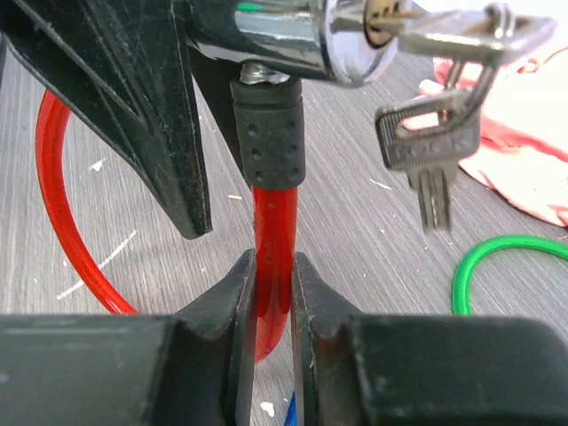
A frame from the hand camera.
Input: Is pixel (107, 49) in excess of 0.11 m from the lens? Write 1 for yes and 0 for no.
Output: 0
